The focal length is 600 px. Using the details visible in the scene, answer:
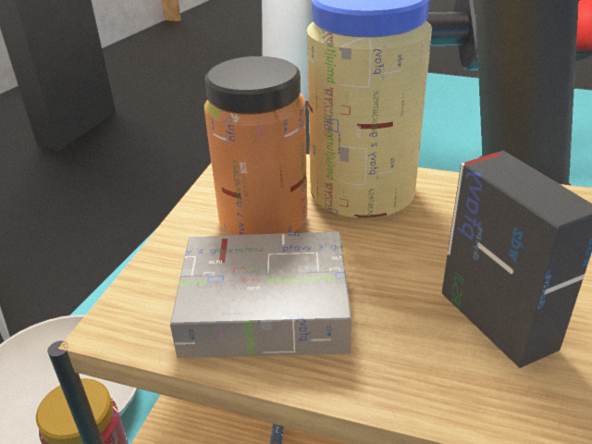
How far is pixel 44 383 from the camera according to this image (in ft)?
2.145

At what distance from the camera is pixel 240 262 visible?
1.115 feet

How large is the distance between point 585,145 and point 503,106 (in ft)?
1.987

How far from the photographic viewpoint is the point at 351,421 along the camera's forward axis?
0.283 m

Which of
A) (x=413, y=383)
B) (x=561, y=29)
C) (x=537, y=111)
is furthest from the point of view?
(x=537, y=111)

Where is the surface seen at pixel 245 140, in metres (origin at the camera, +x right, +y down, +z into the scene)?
(-0.029, -0.048, 0.347)

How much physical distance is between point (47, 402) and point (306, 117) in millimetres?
527

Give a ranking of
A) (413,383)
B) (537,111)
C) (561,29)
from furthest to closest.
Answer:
(537,111) → (561,29) → (413,383)

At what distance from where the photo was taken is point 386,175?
0.390 m

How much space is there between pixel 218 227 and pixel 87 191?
1.894 metres

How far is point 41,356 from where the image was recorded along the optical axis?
2.199 feet

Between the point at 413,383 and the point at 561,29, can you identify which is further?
the point at 561,29

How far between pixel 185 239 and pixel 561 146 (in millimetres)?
368

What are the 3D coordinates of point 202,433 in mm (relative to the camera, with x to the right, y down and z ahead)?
(-68, 153, 430)

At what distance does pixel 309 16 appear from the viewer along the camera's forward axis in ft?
2.618

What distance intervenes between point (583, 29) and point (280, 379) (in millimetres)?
716

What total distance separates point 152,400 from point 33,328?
0.163 m

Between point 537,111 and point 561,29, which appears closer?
point 561,29

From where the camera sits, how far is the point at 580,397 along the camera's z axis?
0.291 m

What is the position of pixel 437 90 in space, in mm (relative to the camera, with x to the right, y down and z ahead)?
(297, -278, 1275)

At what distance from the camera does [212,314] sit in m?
0.306

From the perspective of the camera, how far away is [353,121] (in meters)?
0.368
